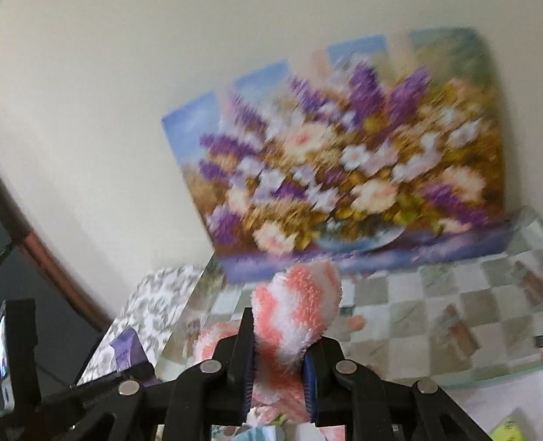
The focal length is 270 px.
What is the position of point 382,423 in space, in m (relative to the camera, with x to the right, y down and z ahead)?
(0.027, 0.047, 0.046)

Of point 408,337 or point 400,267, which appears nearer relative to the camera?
point 408,337

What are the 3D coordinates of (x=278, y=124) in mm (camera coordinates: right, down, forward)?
(11, -161, 432)

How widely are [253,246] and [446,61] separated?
501mm

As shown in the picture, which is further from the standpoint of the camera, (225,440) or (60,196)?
(60,196)

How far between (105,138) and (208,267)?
46.0cm

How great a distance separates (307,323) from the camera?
90mm

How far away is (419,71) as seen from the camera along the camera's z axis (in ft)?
1.039

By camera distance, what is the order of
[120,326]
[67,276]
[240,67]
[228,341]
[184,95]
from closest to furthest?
[228,341] → [240,67] → [184,95] → [120,326] → [67,276]

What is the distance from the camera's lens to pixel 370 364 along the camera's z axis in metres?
0.335

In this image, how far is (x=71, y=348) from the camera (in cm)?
115.6

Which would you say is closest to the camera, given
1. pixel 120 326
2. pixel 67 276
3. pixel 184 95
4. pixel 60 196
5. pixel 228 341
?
pixel 228 341

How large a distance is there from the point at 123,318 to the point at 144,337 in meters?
0.154

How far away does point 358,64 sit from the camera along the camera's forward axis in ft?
1.140

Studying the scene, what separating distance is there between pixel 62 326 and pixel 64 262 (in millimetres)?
393

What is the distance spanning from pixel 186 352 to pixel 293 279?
0.495 m

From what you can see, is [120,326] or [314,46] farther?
[120,326]

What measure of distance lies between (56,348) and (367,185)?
175.7 cm

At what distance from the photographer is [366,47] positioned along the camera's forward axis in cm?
33.1

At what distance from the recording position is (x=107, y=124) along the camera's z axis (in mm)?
579

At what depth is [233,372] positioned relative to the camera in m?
0.071

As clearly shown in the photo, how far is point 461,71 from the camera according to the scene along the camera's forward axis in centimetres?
28.9

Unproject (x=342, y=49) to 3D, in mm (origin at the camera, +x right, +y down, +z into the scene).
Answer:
(108, -268, 345)
